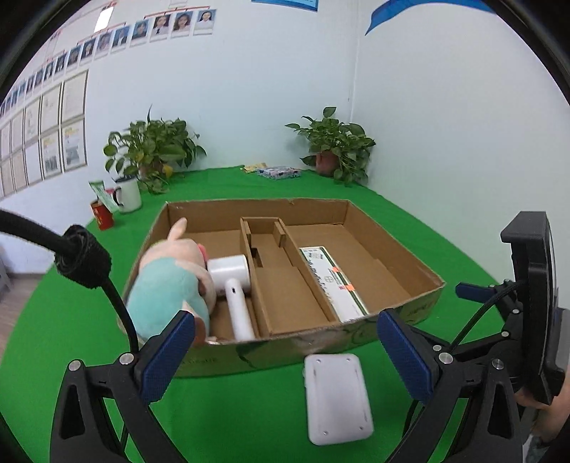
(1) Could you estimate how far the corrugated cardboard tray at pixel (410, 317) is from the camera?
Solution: 27.0 cm
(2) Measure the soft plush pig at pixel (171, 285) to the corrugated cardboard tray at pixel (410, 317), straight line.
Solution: 31.2 cm
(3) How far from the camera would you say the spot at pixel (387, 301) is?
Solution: 33.3 cm
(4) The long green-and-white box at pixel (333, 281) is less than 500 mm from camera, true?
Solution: yes
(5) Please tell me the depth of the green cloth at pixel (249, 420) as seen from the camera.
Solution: 17.0 cm
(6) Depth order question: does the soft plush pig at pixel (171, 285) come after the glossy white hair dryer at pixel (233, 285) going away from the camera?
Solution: no
